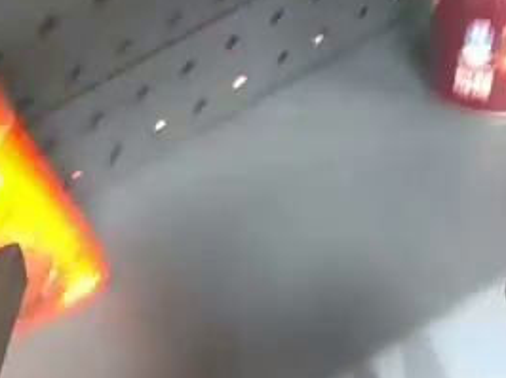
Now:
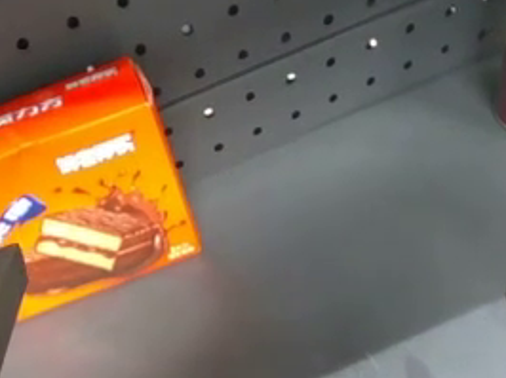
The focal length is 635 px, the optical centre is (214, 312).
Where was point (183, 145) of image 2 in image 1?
[72, 156]
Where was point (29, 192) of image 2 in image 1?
out of view
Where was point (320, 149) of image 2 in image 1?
[233, 142]
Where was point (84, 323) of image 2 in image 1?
out of view
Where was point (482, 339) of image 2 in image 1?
[434, 363]
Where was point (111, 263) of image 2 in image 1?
hidden
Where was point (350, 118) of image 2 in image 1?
[265, 101]
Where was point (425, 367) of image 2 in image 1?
out of view
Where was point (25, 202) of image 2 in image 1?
out of view
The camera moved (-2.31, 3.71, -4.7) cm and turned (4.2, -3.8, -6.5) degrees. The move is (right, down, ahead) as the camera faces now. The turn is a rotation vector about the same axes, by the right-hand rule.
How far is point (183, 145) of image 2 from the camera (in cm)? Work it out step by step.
Match in image 1: (72, 156)
Lens distortion: small
Corrected for the turn = (72, 156) rotated by (-4.2, 3.8, 6.5) degrees = (133, 194)
Shift in x = 133 − 183 = -50 px
Pixels from centre = 133 − 214 = -81 px
Depth = (focal length × move right − pixels from centre × move ahead) ÷ shift = (635 × (-2.31) − (-81) × (-4.7)) ÷ (-50) = (-1466.85 − 380.7) ÷ (-50) = -1847.55 ÷ (-50) = 37.0 cm
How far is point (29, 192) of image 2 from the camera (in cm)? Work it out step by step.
Match in image 1: out of view, so can't triangulate
Depth ≈ 28.9 cm
